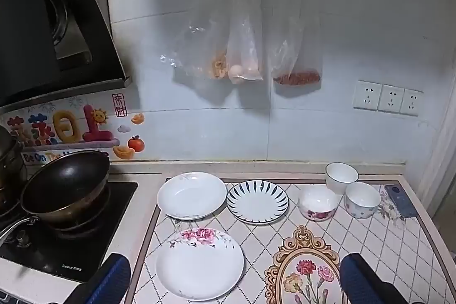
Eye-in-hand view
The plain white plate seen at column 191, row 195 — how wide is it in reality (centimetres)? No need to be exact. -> approx. 21 cm
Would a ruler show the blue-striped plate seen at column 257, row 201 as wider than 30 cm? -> no
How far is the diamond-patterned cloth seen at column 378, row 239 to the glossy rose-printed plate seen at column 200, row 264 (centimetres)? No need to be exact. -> approx. 48 cm
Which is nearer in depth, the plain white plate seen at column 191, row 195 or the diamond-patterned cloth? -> the diamond-patterned cloth
